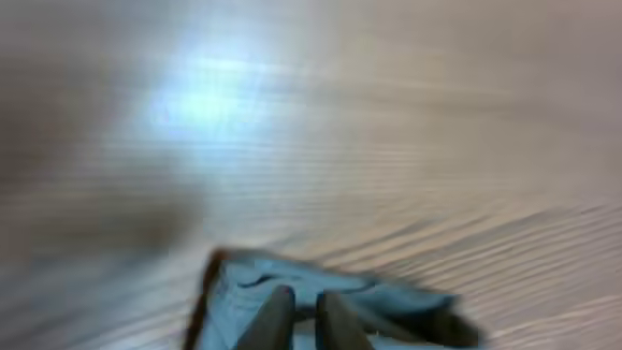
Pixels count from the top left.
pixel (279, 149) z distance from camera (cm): 17.7
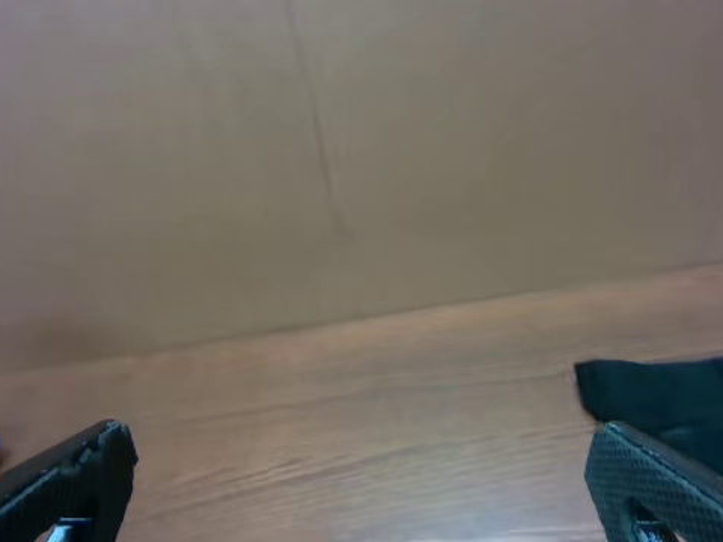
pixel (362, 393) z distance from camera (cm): 73.9
